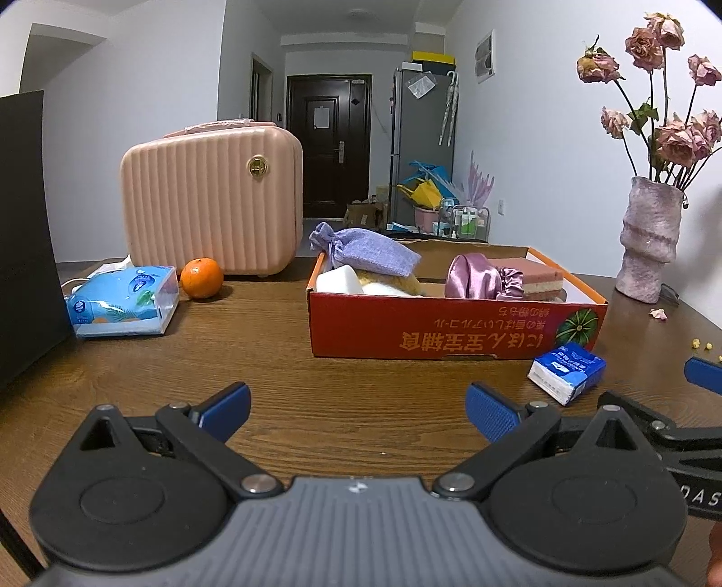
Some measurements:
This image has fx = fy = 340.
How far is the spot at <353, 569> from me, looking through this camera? I'd say 3.8cm.
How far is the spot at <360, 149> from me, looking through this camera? I'd say 440.0cm.
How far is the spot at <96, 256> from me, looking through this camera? I'd say 267.0cm.
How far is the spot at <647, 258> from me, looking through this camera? I'd say 47.3cm.
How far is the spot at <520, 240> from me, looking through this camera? I'd say 156.5cm.
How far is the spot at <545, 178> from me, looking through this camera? I'd say 126.7cm.
